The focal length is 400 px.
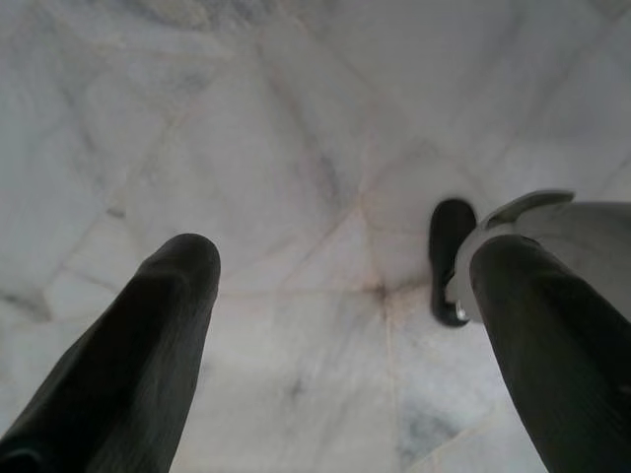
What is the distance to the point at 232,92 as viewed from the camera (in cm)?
59.6

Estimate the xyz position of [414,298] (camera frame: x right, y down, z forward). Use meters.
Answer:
(0.141, 0.093, 0.594)

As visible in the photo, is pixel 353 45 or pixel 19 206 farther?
pixel 19 206

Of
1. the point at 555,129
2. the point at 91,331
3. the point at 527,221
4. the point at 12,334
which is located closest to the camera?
the point at 91,331

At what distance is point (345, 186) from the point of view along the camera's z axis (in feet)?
1.94

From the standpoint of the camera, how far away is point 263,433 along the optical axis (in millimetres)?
633

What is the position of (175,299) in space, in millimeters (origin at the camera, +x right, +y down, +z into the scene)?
(-26, 12, 72)

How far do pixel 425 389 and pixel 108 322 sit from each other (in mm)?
610

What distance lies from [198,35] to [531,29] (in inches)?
18.63

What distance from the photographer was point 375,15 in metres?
0.57

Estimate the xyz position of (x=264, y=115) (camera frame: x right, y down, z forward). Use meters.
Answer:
(-0.080, -0.176, 0.594)

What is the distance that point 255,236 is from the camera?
2.009 feet

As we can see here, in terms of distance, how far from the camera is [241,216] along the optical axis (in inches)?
24.10

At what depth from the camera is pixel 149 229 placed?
2.062 feet

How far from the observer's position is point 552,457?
71 millimetres

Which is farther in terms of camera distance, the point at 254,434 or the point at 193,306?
the point at 254,434

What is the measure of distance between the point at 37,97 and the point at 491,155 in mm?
697

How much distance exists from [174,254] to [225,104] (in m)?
0.56

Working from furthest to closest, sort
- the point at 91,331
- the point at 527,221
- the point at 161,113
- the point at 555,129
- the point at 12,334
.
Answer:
the point at 12,334, the point at 161,113, the point at 555,129, the point at 527,221, the point at 91,331

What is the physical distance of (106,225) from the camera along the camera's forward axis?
0.64 m

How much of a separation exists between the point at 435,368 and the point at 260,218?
1.128ft

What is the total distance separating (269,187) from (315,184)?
0.225ft

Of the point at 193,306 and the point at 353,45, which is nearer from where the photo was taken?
the point at 193,306
